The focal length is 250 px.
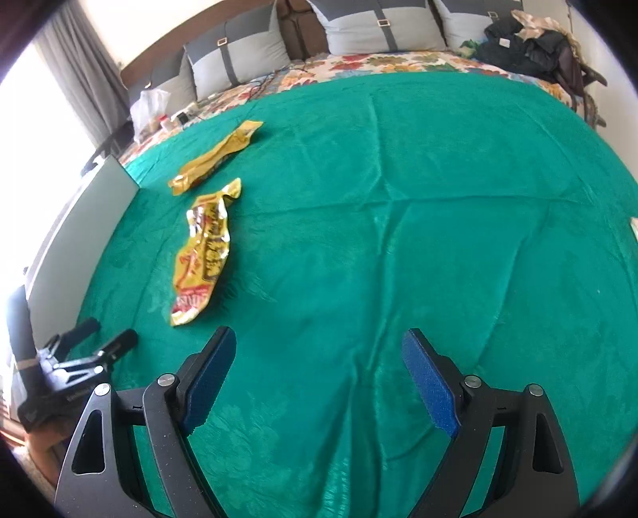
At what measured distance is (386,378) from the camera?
0.118 meters

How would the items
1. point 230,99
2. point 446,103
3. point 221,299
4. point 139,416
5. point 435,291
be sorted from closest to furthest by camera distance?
point 139,416, point 435,291, point 221,299, point 446,103, point 230,99

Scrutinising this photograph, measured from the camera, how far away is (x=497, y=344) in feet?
0.350

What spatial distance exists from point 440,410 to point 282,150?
0.290m

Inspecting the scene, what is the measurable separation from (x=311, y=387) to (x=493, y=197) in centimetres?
19.5

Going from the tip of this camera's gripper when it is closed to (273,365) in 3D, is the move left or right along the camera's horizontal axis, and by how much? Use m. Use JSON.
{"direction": "left", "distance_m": 0.027}

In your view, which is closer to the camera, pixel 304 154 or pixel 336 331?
pixel 336 331

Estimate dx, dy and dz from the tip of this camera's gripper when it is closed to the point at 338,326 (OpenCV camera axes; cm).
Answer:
(1.2, 0.1, 1.3)

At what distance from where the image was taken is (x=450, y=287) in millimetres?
134

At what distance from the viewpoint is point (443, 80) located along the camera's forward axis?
0.302 meters

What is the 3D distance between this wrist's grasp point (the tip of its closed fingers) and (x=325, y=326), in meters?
0.016

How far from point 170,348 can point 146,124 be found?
1.504m

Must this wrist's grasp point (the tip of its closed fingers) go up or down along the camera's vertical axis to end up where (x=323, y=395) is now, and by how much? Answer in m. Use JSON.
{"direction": "down", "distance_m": 0.037}

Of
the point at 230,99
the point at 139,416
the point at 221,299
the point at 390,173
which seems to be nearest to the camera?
the point at 139,416

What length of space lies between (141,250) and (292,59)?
121.1 centimetres

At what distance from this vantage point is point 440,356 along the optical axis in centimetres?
8.3

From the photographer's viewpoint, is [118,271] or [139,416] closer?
[139,416]

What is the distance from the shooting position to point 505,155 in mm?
176

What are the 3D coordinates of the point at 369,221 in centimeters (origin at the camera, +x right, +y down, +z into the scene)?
(4.0, -3.1, 17.7)

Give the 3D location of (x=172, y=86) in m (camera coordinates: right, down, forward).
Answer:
(-0.810, -1.003, 0.938)

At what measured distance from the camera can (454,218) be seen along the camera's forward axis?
6.20 inches

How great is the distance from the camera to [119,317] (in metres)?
0.205

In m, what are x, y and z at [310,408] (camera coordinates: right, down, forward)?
(-0.003, 0.080, 0.120)

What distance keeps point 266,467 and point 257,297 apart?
0.378ft

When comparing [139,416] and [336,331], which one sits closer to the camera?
[139,416]

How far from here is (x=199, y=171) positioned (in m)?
0.276

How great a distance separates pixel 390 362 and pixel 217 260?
0.475ft
